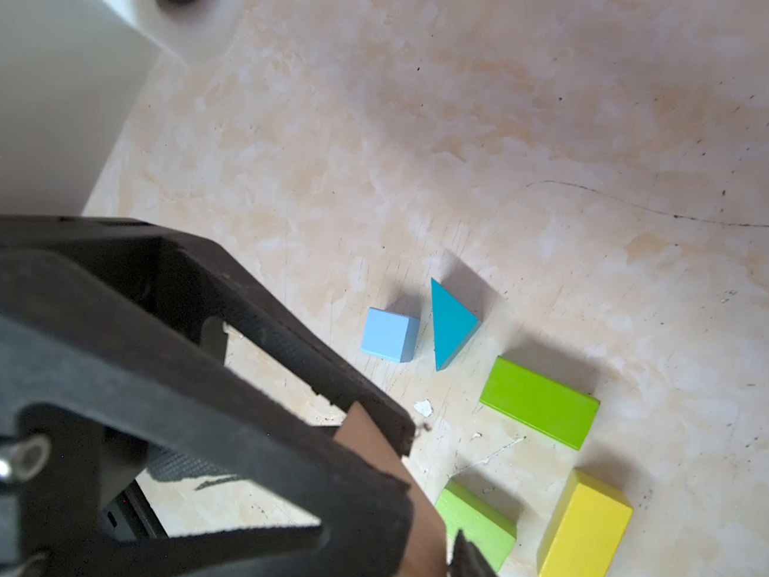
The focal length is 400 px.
If someone pokes the right side of the short blue block at <391, 331> from the camera's perspective, does it slide closer or farther with respect to the green bar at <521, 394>?
farther
If the green bar had been mistakenly moved to exactly where the short blue block at <391, 331> is, which way would it need to go back in the image, left or right?
right
